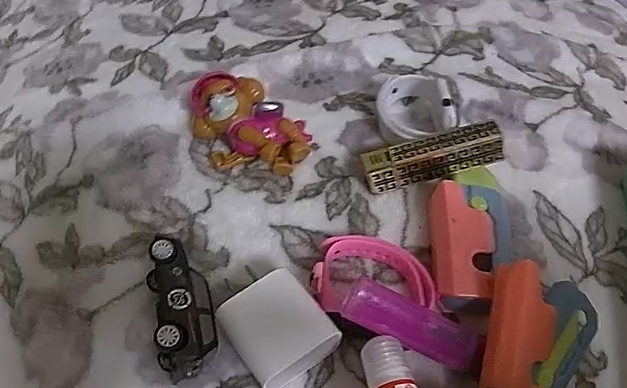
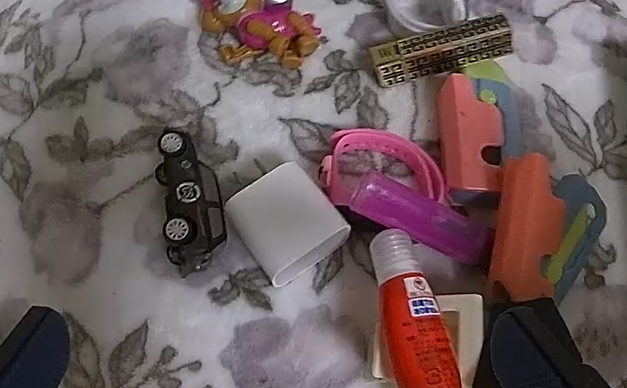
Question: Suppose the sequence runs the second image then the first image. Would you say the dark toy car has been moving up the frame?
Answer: no

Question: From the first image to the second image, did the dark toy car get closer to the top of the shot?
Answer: yes

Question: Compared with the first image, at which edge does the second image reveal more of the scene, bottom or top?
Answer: bottom

